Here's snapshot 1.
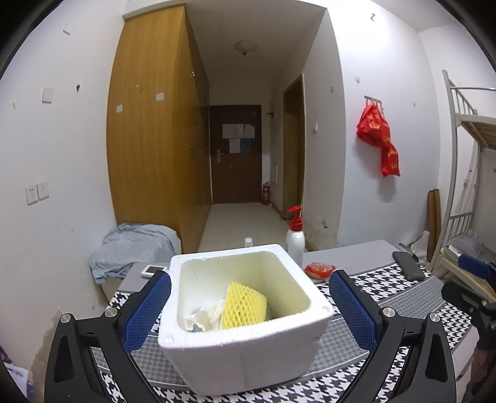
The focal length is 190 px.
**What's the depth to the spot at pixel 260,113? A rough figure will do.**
3.5 metres

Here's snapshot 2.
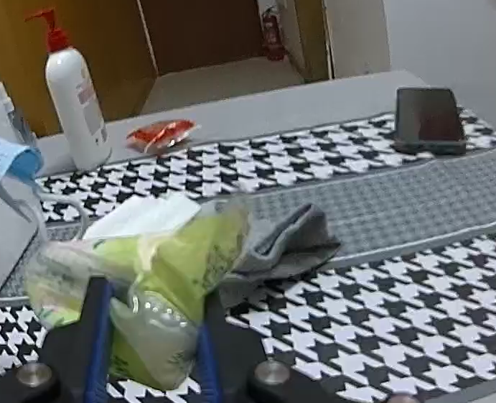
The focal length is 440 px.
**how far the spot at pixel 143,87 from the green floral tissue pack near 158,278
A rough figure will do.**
3.4 metres

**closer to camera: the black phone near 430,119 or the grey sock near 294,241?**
the grey sock

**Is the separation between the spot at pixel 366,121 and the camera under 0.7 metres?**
yes

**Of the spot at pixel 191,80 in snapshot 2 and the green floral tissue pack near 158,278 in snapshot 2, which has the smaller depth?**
the green floral tissue pack near 158,278 in snapshot 2

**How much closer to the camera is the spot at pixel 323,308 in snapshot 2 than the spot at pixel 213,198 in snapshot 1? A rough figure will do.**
3.7 metres

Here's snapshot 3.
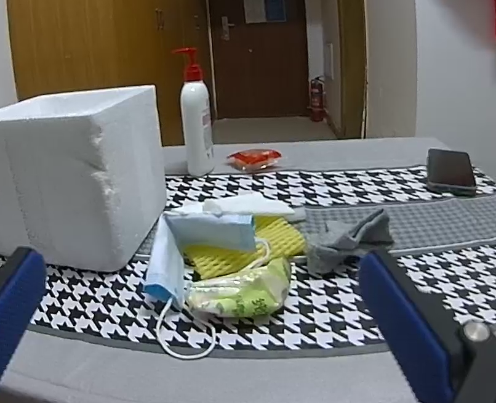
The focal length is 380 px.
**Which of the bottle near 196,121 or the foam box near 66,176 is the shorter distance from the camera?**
the foam box

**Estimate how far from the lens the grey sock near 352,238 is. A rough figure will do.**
0.3 metres

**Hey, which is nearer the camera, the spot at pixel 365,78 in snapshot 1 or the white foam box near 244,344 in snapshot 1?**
the white foam box near 244,344 in snapshot 1

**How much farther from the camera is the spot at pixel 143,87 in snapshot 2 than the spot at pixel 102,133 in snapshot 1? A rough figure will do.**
2.2 metres

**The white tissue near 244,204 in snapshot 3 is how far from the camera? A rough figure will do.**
0.4 metres

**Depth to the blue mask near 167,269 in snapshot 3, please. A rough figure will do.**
0.3 metres

